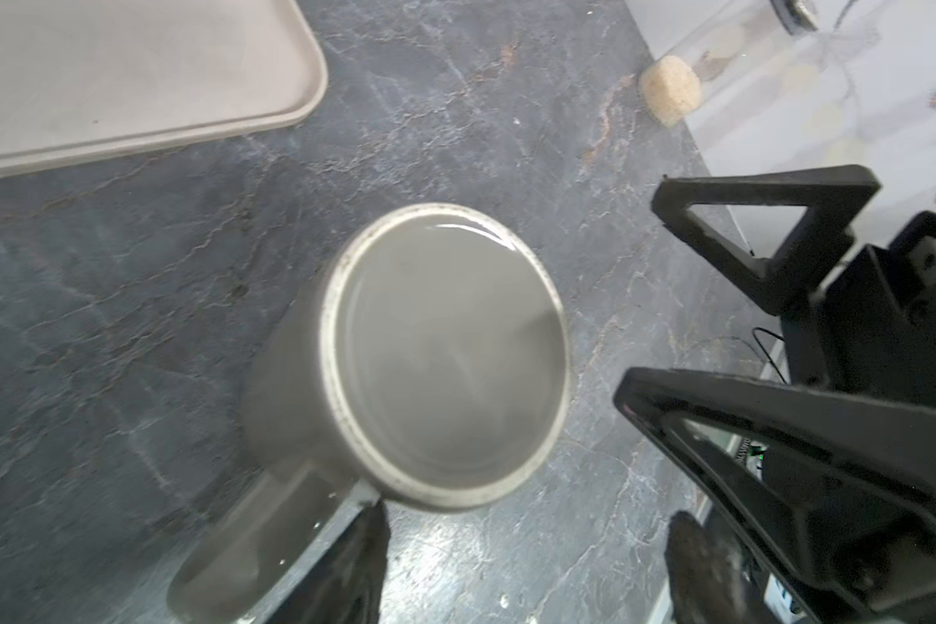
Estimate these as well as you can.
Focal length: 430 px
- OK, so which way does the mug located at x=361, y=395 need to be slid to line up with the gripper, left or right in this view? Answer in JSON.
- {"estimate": "right"}
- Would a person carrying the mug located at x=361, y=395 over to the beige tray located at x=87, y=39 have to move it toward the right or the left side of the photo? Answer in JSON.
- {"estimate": "left"}
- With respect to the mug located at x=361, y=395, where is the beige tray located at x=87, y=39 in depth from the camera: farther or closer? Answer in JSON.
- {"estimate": "farther"}
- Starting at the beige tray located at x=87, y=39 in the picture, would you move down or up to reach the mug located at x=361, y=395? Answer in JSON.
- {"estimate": "down"}
